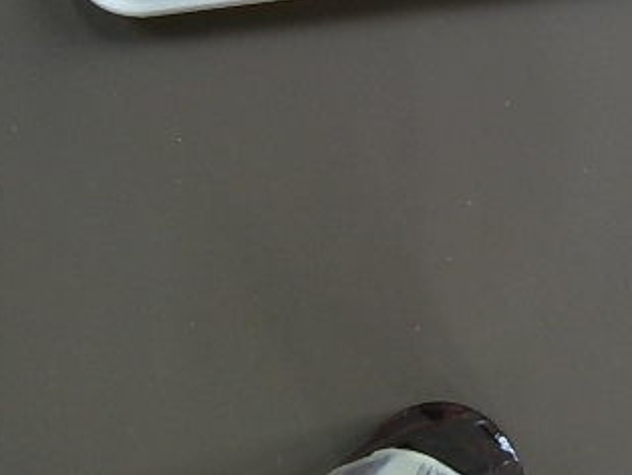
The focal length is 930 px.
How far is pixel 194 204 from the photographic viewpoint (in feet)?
1.324

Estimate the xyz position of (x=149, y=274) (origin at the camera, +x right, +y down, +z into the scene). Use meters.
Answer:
(-0.070, 0.015, 0.408)

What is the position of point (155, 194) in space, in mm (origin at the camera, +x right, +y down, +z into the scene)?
(-68, -19, 408)

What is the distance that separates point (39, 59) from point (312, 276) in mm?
159

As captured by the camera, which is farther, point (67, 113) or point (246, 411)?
point (67, 113)

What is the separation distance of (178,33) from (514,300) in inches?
7.26

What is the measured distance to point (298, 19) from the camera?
0.394 metres

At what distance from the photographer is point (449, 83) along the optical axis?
0.376 meters

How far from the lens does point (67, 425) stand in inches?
16.34

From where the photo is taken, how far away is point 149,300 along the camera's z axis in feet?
1.336

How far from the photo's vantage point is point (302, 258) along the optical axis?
1.280 ft

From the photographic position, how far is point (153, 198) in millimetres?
408

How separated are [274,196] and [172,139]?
0.053m

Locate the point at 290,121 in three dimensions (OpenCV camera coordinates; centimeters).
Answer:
(-1.1, -4.9, 39.3)

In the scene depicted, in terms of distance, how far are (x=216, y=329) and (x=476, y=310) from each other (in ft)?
0.357

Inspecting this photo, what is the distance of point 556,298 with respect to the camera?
0.363 m

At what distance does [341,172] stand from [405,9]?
0.074 metres

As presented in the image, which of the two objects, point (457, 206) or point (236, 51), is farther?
point (236, 51)

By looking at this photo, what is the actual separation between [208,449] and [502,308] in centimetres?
13.5

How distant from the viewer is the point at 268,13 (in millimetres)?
398

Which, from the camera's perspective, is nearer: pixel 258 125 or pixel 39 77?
pixel 258 125
